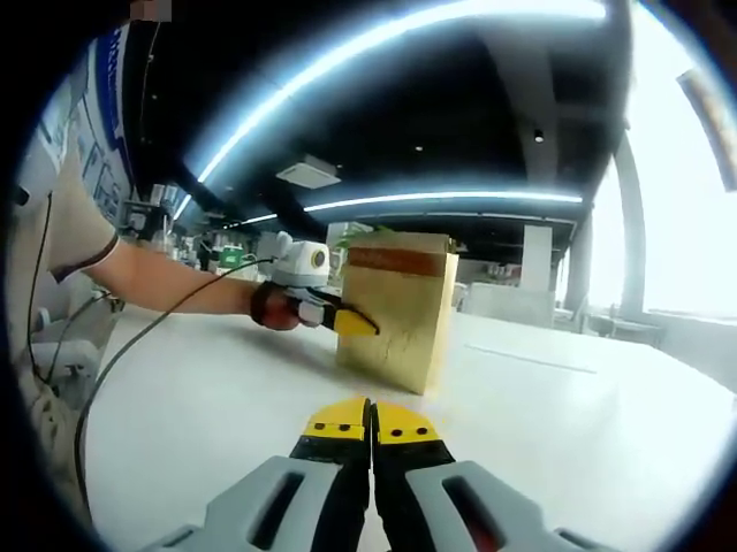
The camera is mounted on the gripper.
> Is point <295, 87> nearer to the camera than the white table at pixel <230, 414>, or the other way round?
The white table at pixel <230, 414>, it seems.
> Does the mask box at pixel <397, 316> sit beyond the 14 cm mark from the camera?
yes
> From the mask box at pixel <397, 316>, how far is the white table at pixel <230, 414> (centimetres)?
Around 19.0 cm, point to point.
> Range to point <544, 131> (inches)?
Roughly 79.6 in from the viewpoint.
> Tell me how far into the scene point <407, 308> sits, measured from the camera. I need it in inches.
Roughly 10.0 in from the viewpoint.
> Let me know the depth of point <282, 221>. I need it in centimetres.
Around 559.9 cm.
